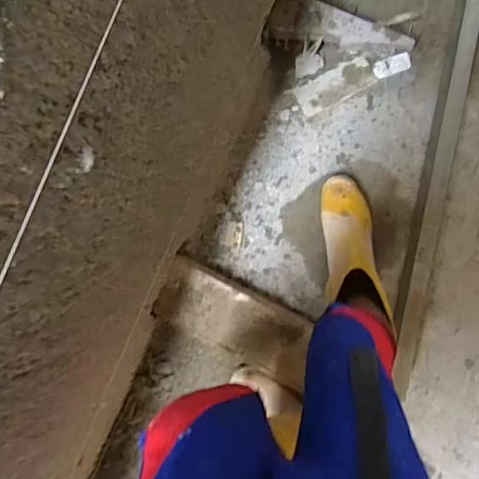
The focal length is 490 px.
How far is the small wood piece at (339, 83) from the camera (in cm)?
109.4
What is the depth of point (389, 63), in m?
1.09
